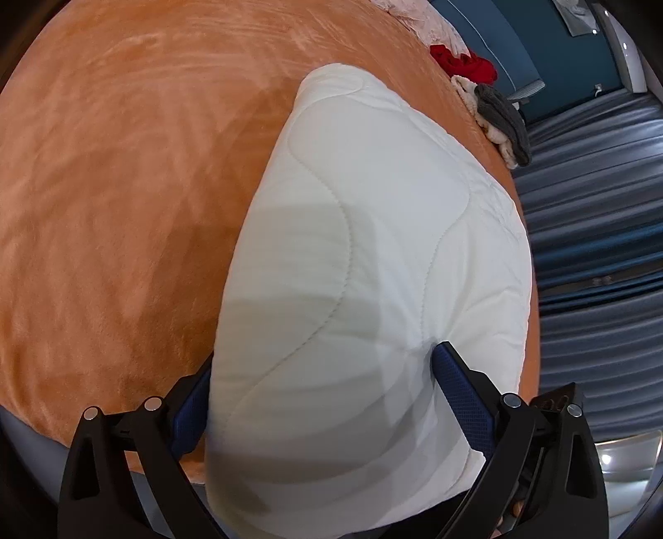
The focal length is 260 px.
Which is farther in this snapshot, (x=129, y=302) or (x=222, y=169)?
(x=222, y=169)

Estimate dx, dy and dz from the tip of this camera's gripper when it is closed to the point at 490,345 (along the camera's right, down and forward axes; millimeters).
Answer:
(98, 7, 3)

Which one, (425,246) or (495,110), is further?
(495,110)

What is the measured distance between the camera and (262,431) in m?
0.08

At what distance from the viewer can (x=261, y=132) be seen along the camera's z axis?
162 millimetres

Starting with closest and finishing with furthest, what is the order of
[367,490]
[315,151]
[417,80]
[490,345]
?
1. [367,490]
2. [315,151]
3. [490,345]
4. [417,80]

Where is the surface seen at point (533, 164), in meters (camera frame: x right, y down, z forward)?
(1.513, -0.854, 1.360)

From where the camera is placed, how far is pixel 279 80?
0.605 ft

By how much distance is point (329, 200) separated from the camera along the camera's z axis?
10.5 cm

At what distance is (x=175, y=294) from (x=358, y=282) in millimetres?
90

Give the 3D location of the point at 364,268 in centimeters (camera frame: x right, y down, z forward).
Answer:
(1.2, -0.3, 10.2)

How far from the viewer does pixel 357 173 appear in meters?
0.11

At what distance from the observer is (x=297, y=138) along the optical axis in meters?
0.12

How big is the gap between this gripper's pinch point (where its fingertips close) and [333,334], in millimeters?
41

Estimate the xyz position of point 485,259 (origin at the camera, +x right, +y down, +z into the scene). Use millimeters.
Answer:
(98, -12, 145)

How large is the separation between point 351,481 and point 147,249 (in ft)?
0.47

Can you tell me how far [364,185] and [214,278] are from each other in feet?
0.29

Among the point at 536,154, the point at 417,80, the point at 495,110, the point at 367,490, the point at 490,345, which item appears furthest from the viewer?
the point at 536,154

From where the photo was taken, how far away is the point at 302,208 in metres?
0.10

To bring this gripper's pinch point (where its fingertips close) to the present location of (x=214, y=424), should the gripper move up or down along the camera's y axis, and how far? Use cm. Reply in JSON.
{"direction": "down", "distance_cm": 2.2}

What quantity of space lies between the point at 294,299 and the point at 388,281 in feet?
0.13

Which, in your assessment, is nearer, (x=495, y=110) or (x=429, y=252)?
(x=429, y=252)

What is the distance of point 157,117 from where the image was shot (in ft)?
0.36

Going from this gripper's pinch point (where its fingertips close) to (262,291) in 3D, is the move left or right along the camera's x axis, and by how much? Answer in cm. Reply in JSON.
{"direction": "left", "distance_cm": 2.6}

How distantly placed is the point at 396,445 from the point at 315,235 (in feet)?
0.32

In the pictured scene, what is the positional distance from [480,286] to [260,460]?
0.15 meters

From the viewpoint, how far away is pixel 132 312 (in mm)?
95
